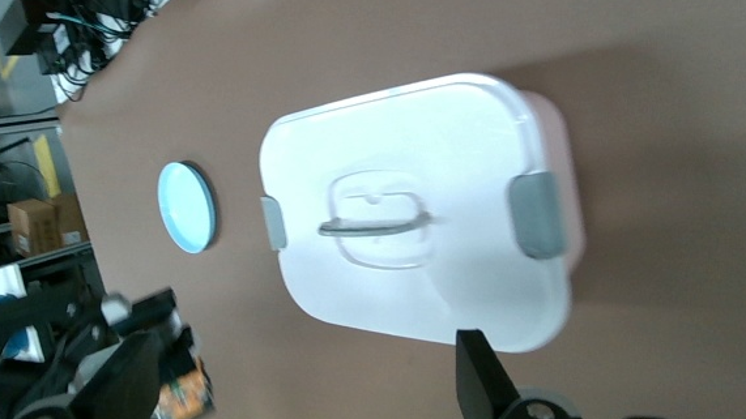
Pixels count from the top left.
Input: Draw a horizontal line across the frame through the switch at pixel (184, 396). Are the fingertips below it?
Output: no
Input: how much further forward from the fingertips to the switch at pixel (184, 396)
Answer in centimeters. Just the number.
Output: 12.0
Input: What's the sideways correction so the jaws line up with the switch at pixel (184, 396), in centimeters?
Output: left by 7.9
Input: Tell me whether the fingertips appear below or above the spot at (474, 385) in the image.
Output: above
